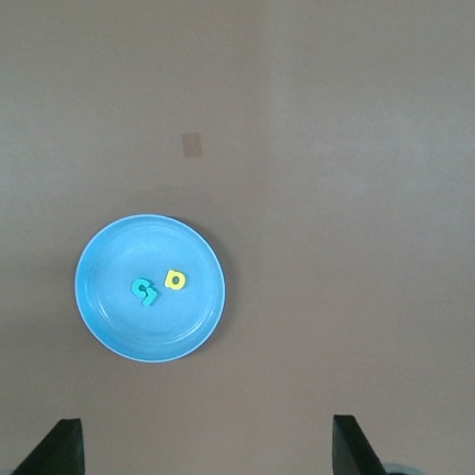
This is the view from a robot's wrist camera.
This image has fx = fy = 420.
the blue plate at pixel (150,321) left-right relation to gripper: left
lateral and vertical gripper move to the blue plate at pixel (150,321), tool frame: left: 4.3 inches, then down: 1.9 inches
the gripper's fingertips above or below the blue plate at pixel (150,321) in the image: below
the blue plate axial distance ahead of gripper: 16.3 inches
